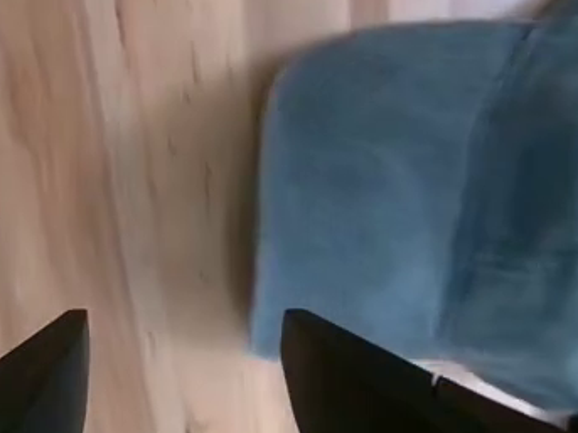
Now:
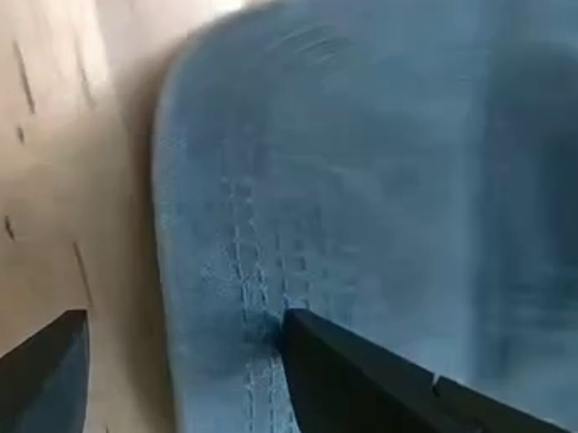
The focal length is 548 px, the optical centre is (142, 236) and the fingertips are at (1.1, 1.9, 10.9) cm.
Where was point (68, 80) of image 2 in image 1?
[219, 64]
